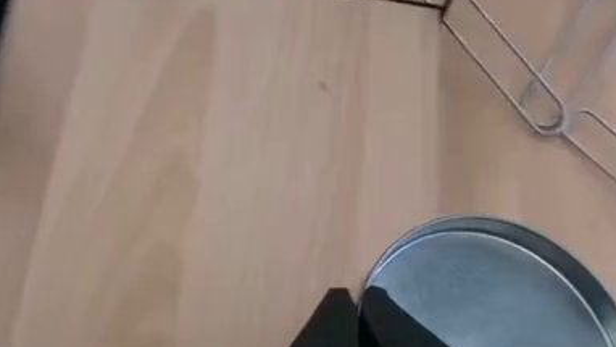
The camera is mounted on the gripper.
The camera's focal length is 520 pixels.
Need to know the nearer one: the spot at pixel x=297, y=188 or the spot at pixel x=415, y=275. The spot at pixel x=415, y=275
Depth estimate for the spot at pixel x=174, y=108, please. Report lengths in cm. 27.7 cm
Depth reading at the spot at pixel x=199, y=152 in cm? 27.0 cm
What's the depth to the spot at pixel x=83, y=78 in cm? 27.8 cm
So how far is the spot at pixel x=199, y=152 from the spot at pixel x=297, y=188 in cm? 5.3 cm
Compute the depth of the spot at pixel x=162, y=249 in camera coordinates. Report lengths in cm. 24.9 cm
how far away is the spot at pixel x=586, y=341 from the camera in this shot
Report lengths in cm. 11.9 cm
